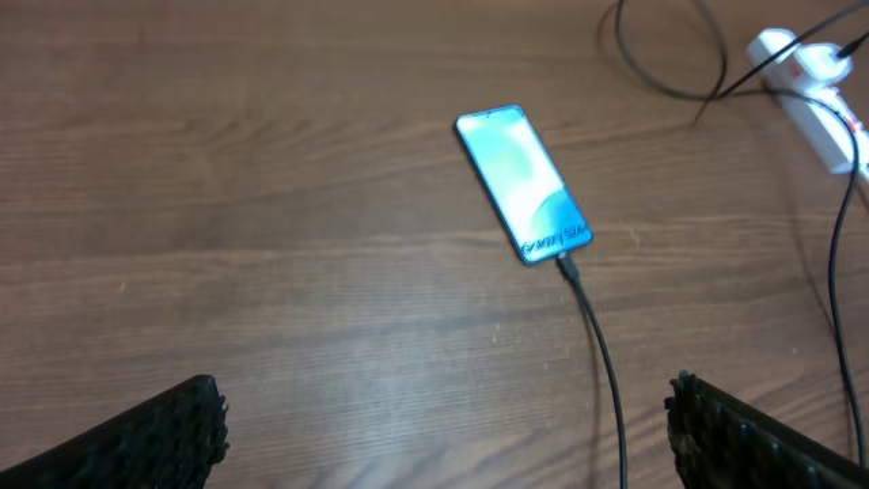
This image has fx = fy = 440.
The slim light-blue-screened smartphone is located 320 mm from the end effector's fingertips.
